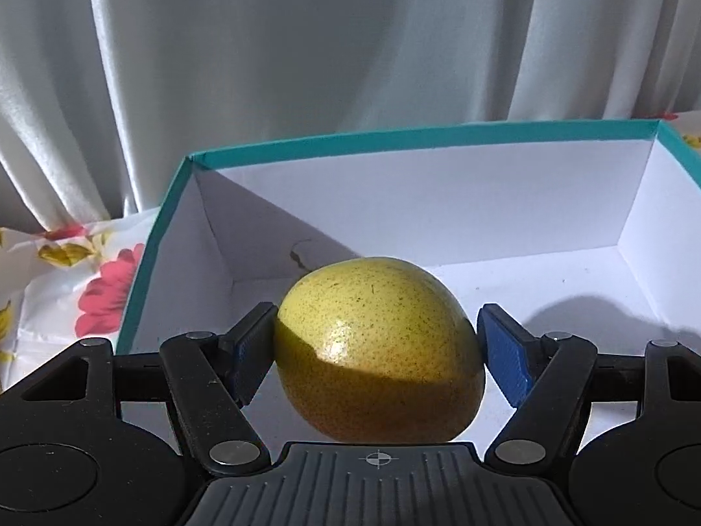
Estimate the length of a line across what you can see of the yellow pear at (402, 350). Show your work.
True size ≈ 5.5 cm
Endpoints: (274, 350), (480, 350)
Apparent size = 480 - 274 = 206 px
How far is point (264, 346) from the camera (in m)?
0.120
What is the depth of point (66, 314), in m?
0.295
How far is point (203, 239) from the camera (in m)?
0.269
